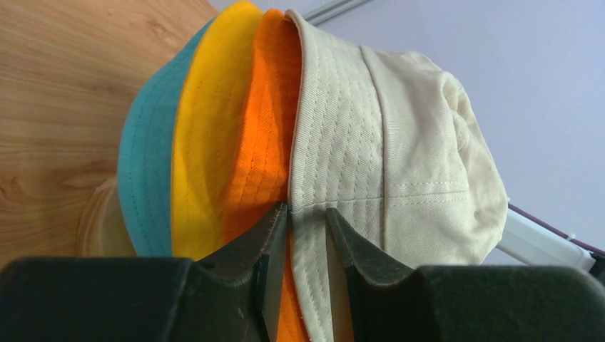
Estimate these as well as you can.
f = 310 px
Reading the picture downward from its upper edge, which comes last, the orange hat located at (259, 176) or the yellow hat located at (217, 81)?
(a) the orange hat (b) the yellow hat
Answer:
a
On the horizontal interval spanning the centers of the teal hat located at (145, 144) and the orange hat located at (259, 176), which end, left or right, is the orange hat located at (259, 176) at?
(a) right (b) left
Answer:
a
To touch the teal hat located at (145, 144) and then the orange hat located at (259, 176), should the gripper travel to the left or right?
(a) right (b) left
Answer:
a
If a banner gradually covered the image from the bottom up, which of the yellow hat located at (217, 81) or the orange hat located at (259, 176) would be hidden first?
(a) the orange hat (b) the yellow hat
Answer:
a
